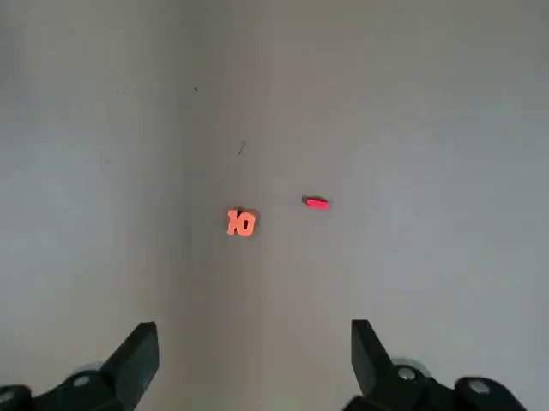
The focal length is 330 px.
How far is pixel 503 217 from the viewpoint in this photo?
0.509 metres

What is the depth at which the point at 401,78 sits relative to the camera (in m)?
0.449

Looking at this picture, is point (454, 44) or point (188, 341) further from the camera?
point (188, 341)

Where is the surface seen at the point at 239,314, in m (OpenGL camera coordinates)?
(-0.058, -0.174, -0.534)

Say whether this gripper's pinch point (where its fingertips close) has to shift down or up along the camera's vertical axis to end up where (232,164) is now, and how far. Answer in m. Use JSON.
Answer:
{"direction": "up", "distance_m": 0.115}

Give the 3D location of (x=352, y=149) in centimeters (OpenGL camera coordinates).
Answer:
(11.1, 8.2, -47.4)

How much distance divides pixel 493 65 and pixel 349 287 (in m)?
0.376

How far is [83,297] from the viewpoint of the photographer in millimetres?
511

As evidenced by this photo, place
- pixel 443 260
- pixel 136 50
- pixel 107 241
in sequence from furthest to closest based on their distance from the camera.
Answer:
pixel 443 260
pixel 107 241
pixel 136 50

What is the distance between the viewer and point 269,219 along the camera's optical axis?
19.53 inches

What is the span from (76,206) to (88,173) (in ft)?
0.176

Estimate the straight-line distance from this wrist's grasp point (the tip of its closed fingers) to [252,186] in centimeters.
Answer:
33.8

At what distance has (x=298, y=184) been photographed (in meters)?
0.485

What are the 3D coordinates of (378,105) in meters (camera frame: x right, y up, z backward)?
(0.143, 0.141, -0.459)

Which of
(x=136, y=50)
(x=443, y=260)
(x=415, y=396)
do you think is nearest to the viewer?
(x=415, y=396)

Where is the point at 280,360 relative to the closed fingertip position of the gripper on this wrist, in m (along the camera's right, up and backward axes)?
(0.016, -0.207, -0.406)

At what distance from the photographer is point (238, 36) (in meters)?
0.427

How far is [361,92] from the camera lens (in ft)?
1.486

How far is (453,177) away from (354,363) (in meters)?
0.441

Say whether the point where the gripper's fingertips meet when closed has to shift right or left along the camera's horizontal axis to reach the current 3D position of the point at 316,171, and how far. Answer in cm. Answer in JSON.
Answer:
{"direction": "right", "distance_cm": 6.7}

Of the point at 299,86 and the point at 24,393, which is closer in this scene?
the point at 24,393

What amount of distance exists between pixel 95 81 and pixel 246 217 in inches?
10.64

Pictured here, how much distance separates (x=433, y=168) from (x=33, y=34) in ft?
1.846

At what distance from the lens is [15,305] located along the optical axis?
50.9cm

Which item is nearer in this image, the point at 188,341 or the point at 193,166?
the point at 193,166

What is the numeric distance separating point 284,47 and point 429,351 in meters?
0.543

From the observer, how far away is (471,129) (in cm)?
47.0
